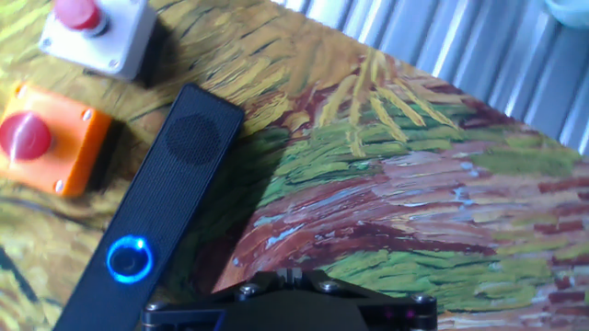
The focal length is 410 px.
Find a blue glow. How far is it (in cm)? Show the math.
Position in the image: (130, 242)
Edge pixels: (118, 239), (139, 280)
Span in the image = √((139 - 118)² + (280 - 239)²) = 46 px
True span ≈ 3.8 cm
Distance from the camera = focal length · true span / span in the image = 410 · 3.8 / 46 = 33.9 cm
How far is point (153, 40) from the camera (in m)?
0.406
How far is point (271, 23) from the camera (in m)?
0.409
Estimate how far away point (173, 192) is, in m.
0.347
